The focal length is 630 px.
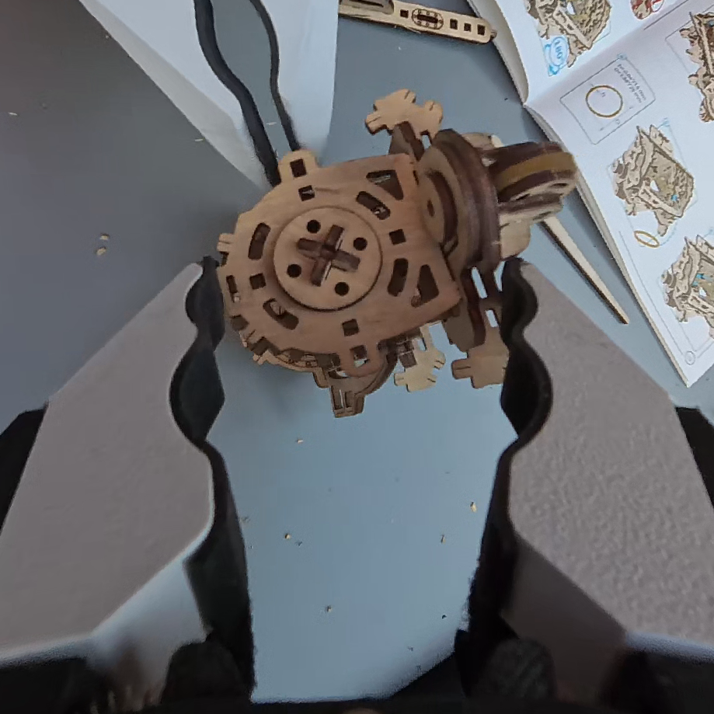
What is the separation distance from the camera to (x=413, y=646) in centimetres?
24.9

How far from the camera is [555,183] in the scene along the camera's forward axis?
0.123 m

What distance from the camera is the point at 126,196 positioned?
0.693 feet

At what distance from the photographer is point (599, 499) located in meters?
0.077

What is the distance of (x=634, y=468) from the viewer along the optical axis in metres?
0.081

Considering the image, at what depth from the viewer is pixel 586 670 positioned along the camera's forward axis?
69mm

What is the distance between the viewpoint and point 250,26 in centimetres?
22.3

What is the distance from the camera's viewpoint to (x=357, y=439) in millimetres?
240
